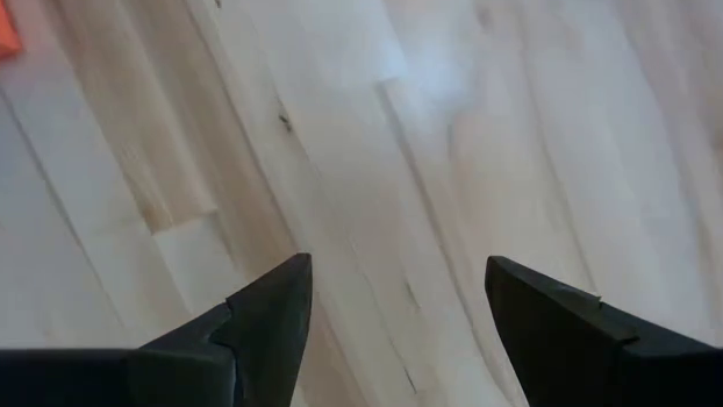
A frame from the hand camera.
Prompt: Find the distance between pixel (x=80, y=362) and the camera. I need it in cm. Leave out the unit.
Response: 3.4

Prompt: How far is pixel (x=509, y=256) from me, looking through this camera, in cm? Leave out the unit.
Response: 21.0

Prompt: Estimate the distance between the camera and pixel (x=432, y=326). I need it in cm. Leave out the unit.
Response: 21.8

Prompt: Find the depth of pixel (x=624, y=26). I need it in cm. Leave out the unit.
Response: 19.0

Prompt: Does pixel (x=227, y=91) fall at a range of less than 40 centimeters from the camera?
Response: yes

Prompt: Along the viewing direction, how far away is pixel (x=55, y=298), in cm? Leave out the unit.
Response: 23.5

Prompt: Work out how far pixel (x=129, y=305) is from the camera's viewpoint. I need it in cm. Leave out the unit.
Response: 23.2

